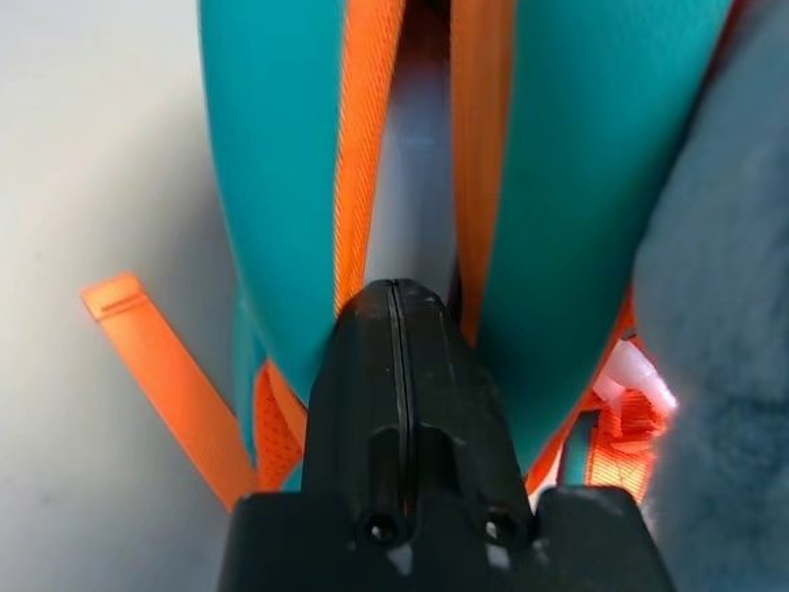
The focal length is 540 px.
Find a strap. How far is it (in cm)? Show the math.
Pixel: (185, 399)
Edge pixels: (153, 403), (200, 370)
Size in the image = sqrt((200 - 153)^2 + (403 - 370)^2) = 57 px
Physical size ≈ 2.4 cm
Distance from the camera = focal length * physical size / size in the image = 540 * 2.4 / 57 = 22.7 cm
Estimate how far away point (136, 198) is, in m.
0.293
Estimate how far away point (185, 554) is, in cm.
19.9
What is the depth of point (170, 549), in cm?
19.8
